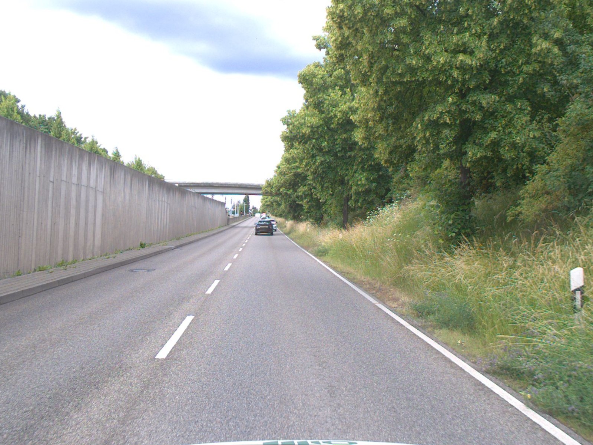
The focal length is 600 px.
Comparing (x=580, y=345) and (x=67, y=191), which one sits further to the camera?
(x=67, y=191)

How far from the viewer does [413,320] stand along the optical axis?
9467 mm

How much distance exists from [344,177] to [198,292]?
22902 mm

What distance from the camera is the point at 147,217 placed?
94.2 ft

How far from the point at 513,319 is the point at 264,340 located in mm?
3129

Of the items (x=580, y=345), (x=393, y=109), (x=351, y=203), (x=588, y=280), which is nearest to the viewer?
(x=580, y=345)

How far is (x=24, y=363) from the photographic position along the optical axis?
6.32 metres

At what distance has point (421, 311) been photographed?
10.2 meters

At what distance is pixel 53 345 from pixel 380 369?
402 cm

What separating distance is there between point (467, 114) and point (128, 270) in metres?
11.3

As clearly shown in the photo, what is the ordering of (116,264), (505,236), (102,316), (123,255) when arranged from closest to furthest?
(102,316)
(505,236)
(116,264)
(123,255)

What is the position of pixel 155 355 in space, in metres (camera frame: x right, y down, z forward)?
(-1.62, 1.44, 6.80)

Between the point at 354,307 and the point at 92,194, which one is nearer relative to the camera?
the point at 354,307

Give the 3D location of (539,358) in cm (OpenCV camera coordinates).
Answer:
(243, 129, 606)

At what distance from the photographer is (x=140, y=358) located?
6.67m

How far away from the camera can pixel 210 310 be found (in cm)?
1029

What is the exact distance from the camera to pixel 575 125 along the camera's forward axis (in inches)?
396

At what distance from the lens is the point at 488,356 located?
721cm

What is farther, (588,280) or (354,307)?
(354,307)

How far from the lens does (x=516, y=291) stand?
26.5 ft

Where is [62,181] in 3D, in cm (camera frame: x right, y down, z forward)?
(-650, -110, 1643)

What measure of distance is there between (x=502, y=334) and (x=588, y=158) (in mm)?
4273

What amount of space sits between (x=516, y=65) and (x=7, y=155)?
1080 centimetres
